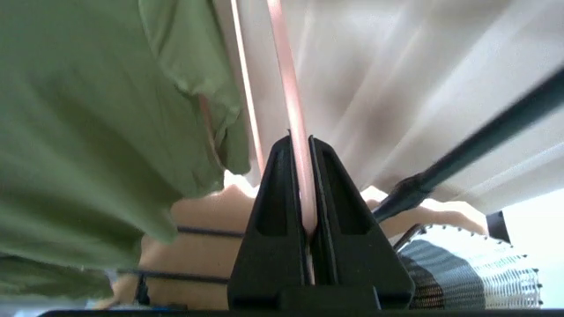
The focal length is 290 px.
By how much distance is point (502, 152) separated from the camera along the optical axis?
2.834 feet

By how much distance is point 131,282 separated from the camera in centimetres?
96.6

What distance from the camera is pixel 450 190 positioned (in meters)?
1.11

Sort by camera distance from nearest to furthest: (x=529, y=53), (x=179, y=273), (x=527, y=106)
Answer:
(x=527, y=106) < (x=529, y=53) < (x=179, y=273)

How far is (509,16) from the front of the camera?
0.44 metres

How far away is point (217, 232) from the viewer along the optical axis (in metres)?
1.04

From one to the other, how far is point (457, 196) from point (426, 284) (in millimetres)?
388

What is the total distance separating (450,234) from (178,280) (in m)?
0.86

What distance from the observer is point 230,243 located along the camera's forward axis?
3.419 feet

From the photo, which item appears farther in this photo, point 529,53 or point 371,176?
point 371,176

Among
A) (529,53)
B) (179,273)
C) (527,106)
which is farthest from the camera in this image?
(179,273)

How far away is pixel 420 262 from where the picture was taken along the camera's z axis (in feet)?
3.09

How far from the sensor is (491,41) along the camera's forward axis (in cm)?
48.4

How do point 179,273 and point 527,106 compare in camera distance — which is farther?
point 179,273

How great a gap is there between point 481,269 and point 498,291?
0.06 metres

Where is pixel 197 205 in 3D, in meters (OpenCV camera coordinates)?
(-0.307, 0.167, 1.049)

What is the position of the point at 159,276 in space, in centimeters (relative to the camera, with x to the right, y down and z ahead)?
(-42.5, 40.3, 98.3)

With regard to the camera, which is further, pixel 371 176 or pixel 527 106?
pixel 371 176

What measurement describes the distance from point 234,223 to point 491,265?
0.79 metres

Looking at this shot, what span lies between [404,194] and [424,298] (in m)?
0.85

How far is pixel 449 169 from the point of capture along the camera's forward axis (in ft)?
0.90

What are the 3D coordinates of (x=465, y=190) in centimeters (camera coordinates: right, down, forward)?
(71.3, 11.7, 109.4)

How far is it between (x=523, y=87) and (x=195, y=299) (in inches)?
42.89
